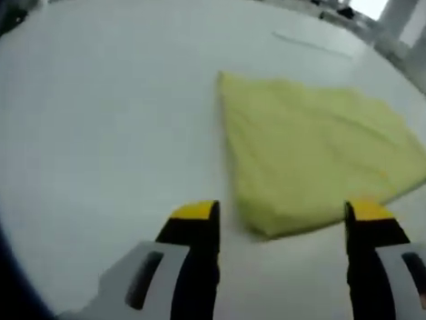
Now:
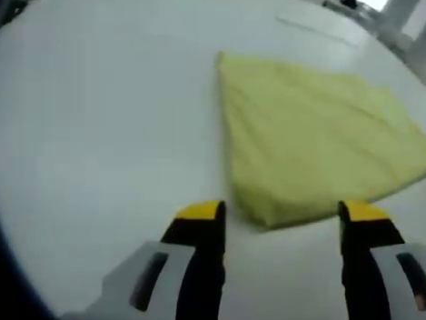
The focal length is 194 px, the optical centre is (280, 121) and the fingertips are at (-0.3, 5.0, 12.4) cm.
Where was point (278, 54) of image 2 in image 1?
[277, 71]
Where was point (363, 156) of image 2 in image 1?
[359, 168]
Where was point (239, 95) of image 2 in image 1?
[240, 115]
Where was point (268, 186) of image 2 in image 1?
[269, 199]
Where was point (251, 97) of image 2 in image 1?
[251, 116]
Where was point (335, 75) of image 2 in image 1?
[333, 90]
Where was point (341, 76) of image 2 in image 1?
[340, 90]
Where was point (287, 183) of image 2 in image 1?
[287, 196]
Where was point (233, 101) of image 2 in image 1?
[235, 120]
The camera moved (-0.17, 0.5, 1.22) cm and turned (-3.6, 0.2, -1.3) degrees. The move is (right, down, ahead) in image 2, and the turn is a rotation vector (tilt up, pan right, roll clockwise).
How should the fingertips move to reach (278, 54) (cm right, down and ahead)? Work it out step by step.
Same point in image 1: (277, 71)
Lens distortion: small
Corrected for the turn = (277, 71) rotated by (3.6, -0.2, 1.3) degrees = (278, 58)
Shift in y = 58 - 54 = 4 px, too small to triangulate
Depth by eye: about 31.3 cm
Right of the camera: about -0.4 cm
Down from the camera: about -11.4 cm
Offset = (right, down, depth) - fingertips = (-0.4, -11.4, 31.3) - (-0.3, 5.0, 12.4) = (-0.1, -16.4, 18.9) cm
Between the fingers? no
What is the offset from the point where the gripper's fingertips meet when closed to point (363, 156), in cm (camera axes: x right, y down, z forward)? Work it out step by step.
Same point in image 1: (359, 168)
Lens distortion: small
Corrected for the turn = (359, 168) rotated by (3.6, -0.2, 1.3) degrees = (356, 157)
Shift in x = 356 - 363 = -7 px, too small to triangulate
Depth by eye: about 20.7 cm
Right of the camera: about 9.6 cm
Down from the camera: about 4.1 cm
Offset = (right, down, depth) - fingertips = (9.6, 4.1, 20.7) - (-0.3, 5.0, 12.4) = (9.9, -0.9, 8.3) cm
Between the fingers? no
